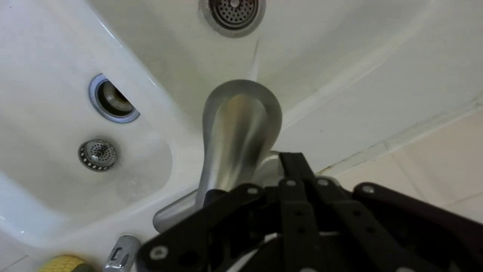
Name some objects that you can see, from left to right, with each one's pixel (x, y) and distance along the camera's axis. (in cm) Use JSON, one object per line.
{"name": "metal sink strainer", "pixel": [97, 155], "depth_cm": 65.2}
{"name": "metal faucet", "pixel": [242, 120], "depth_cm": 17.6}
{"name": "white sink", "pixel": [347, 77], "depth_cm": 34.8}

